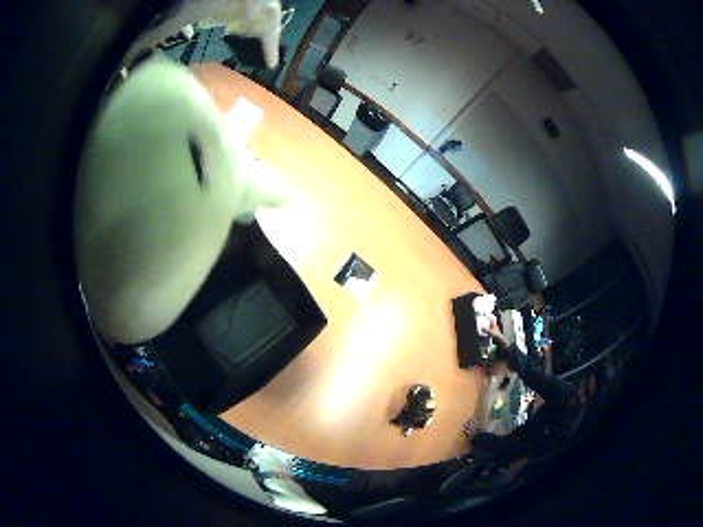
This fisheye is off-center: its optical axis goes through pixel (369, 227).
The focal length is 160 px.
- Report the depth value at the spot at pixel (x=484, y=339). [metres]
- 0.731 metres
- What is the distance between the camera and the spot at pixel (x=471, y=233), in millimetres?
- 1259 millimetres
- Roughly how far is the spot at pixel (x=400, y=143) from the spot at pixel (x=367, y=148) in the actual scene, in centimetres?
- 54.8 centimetres
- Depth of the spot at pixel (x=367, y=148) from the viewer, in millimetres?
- 2611 millimetres
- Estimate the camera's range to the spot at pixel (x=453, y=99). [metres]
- 1.834 metres
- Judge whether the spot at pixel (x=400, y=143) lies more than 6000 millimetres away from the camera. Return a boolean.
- false
